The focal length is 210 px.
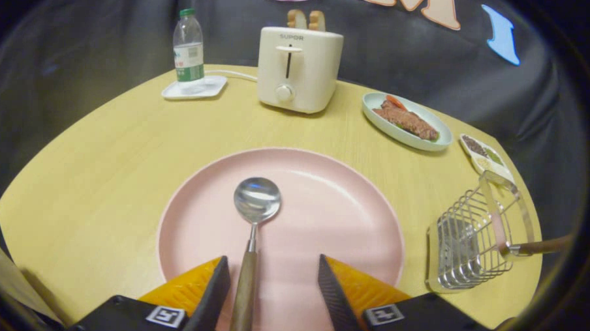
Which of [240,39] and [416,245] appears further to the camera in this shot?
[240,39]

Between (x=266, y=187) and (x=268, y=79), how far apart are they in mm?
238

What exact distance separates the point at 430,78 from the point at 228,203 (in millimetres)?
722

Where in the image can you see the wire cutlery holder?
[468, 240]

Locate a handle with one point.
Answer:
[537,247]

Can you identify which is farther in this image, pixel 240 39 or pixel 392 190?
pixel 240 39

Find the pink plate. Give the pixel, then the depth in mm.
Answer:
(338, 207), 218 mm

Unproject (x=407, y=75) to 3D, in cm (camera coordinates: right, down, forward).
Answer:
(37.3, -33.9, 57.0)

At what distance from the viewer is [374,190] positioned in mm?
211

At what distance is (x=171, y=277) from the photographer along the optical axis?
121mm

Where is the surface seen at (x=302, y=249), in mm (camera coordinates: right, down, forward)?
(8, 87, 179)

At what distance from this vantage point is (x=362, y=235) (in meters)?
0.193

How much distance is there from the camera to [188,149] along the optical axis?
277 millimetres

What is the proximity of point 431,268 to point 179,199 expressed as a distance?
0.876 feet

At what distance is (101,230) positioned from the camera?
15.3cm

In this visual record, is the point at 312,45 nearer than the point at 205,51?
Yes

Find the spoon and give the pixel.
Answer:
(250, 259)

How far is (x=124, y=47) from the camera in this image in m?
0.474

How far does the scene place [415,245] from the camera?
20.0cm

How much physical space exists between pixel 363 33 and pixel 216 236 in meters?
0.718

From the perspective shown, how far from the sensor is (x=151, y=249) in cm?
15.6
